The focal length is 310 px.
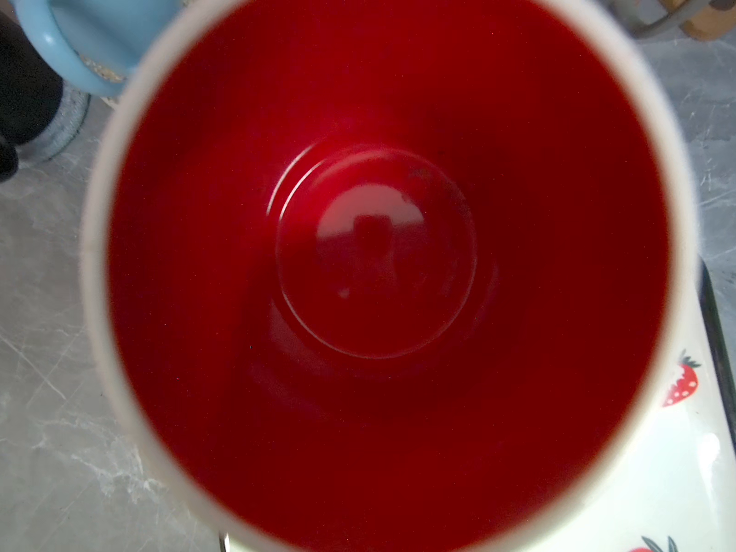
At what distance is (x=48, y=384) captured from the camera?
0.702 ft

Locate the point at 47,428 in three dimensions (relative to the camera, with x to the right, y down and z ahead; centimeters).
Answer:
(-21.9, 9.7, 21.3)

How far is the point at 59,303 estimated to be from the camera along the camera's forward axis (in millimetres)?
217

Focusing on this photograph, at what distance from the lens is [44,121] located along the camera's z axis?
0.695 ft

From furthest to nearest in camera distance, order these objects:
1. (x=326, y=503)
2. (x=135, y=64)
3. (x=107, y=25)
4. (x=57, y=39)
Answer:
(x=135, y=64), (x=107, y=25), (x=57, y=39), (x=326, y=503)

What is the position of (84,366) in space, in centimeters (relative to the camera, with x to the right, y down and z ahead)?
(-19.7, 5.9, 21.6)

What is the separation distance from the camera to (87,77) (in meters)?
0.143

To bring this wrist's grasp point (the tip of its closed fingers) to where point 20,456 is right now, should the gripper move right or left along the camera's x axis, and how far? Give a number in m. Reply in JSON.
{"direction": "left", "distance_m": 0.235}

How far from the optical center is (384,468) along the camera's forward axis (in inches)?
2.98

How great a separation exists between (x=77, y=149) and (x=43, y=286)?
0.311 feet

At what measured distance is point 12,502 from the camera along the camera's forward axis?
21.0 centimetres

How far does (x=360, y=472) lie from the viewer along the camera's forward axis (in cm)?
7.5

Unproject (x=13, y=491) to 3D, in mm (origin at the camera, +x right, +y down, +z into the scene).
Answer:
(-239, 136, 210)

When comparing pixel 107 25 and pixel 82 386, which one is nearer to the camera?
pixel 107 25

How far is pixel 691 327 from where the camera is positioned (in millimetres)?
222

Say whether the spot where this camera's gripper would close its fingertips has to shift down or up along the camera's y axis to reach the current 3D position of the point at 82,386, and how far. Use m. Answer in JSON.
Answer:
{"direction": "down", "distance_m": 0.022}

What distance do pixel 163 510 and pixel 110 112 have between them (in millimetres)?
267

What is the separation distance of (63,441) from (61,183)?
169 millimetres

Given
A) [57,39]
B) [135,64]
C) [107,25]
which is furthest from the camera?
[135,64]

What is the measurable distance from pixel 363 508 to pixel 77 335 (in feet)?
0.828

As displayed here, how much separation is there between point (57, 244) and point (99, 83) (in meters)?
0.130

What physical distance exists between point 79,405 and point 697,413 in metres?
0.436

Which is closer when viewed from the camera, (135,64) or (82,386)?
(135,64)

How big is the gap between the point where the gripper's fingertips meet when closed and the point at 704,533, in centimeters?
29.5

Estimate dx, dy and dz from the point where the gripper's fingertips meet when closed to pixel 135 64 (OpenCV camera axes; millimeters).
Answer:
(-144, -173, 96)

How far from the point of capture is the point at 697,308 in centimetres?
22.0

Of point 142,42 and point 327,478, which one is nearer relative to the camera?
point 327,478
